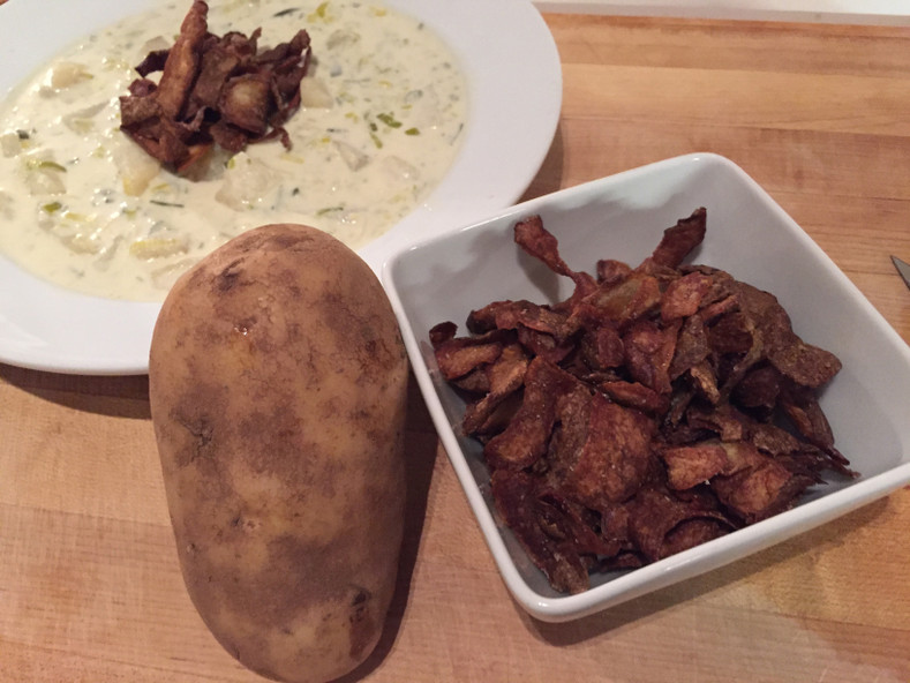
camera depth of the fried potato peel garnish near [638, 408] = 11 inches.
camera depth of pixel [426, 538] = 13 inches.
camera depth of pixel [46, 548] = 13 inches.
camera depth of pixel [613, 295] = 12 inches.
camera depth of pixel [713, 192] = 13 inches.
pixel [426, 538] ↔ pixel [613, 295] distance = 4 inches.
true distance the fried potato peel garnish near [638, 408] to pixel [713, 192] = 4 inches.
